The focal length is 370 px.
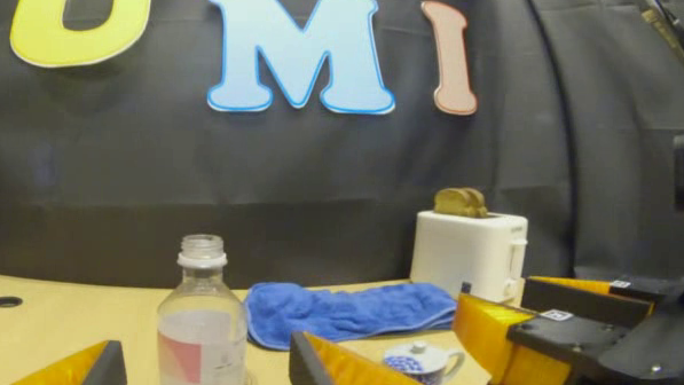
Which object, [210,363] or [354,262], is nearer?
[210,363]

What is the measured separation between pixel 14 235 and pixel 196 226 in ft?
1.247

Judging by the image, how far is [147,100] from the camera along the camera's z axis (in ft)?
1.924

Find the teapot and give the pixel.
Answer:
(422, 363)

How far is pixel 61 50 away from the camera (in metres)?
0.504

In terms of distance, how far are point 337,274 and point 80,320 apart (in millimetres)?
508

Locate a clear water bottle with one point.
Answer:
(202, 351)

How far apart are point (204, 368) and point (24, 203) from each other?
599 millimetres

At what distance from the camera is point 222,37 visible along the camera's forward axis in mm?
637

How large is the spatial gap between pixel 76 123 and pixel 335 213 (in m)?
0.550

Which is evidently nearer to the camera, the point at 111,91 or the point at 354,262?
the point at 111,91

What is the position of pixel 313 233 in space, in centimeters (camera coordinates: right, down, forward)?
(-5.6, 9.2, 73.2)

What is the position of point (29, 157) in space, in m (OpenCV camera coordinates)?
(-0.573, -0.076, 0.496)

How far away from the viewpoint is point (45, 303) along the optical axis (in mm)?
441

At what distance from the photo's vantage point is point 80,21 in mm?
516

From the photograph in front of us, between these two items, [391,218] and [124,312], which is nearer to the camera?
[124,312]

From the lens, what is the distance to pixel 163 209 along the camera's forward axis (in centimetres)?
61.4

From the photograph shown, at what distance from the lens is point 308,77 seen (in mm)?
706

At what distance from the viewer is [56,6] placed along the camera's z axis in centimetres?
48.9
